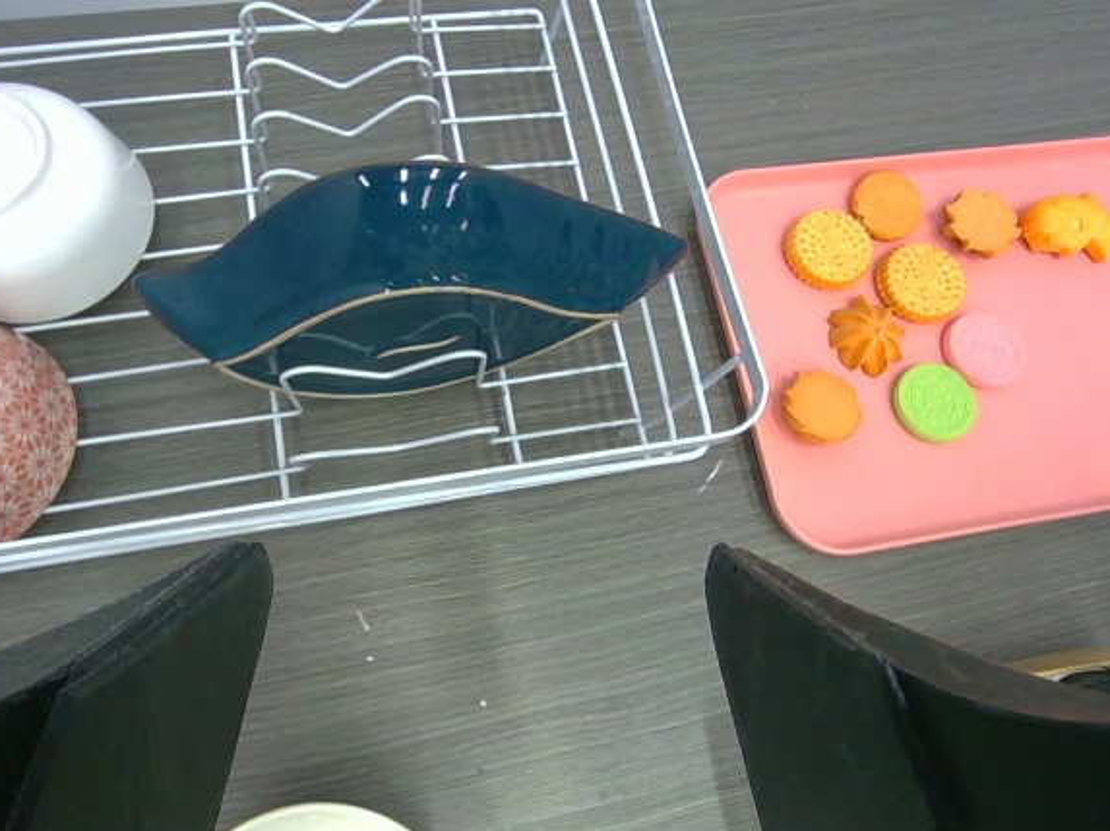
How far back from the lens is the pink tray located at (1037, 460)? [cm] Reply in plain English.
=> Seen from the camera, the pink tray located at (1037, 460) lies at a depth of 40.4 centimetres.
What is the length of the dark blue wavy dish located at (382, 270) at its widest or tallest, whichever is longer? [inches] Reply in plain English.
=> The length of the dark blue wavy dish located at (382, 270) is about 7.2 inches.
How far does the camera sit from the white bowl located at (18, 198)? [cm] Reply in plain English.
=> The white bowl located at (18, 198) has a depth from the camera of 30.9 centimetres.
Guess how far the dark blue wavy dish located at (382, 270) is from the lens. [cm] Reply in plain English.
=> In this image, the depth of the dark blue wavy dish located at (382, 270) is roughly 25.3 centimetres.
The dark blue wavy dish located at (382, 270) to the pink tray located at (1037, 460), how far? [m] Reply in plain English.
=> The segment joining the dark blue wavy dish located at (382, 270) and the pink tray located at (1037, 460) has a length of 0.365 metres.
